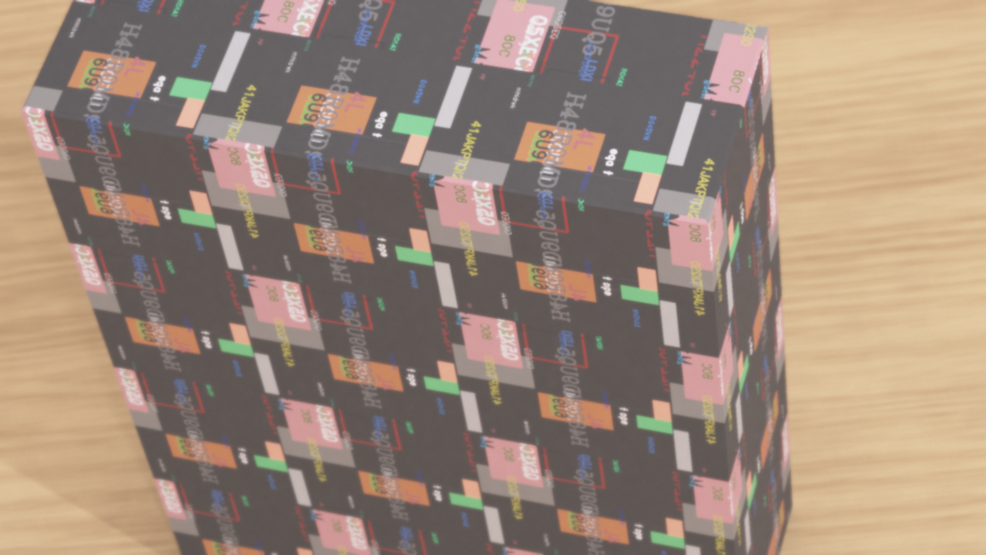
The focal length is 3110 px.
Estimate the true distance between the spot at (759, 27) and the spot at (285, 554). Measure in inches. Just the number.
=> 8.9
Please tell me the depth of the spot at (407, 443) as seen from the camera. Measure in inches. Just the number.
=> 30.1
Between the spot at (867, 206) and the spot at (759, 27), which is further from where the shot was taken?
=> spot at (867, 206)
